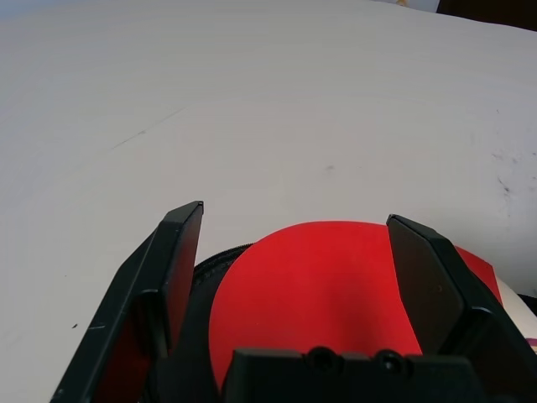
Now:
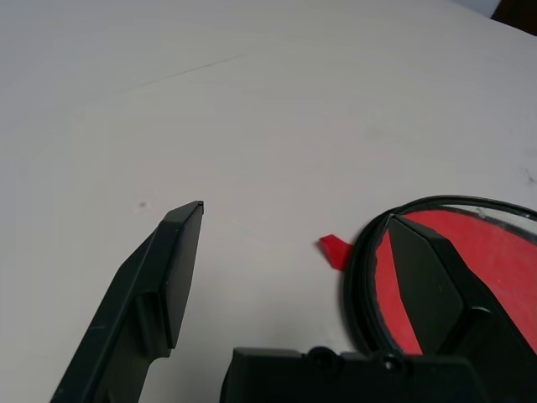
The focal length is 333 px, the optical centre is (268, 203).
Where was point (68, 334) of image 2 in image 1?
out of view
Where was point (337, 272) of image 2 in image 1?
hidden
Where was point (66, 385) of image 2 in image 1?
on the gripper
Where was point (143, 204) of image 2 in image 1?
[70, 329]
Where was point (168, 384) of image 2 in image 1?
out of view
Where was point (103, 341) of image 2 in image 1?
on the gripper
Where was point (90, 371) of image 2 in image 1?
on the gripper
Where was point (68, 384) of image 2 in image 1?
on the gripper
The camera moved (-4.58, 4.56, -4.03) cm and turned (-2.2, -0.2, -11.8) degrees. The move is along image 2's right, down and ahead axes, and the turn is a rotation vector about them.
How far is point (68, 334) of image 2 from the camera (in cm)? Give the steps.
Match in image 1: out of view, so can't triangulate
Depth ≈ 19.7 cm
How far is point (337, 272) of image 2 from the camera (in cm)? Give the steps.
Match in image 1: hidden, so can't triangulate
Depth ≈ 23.6 cm
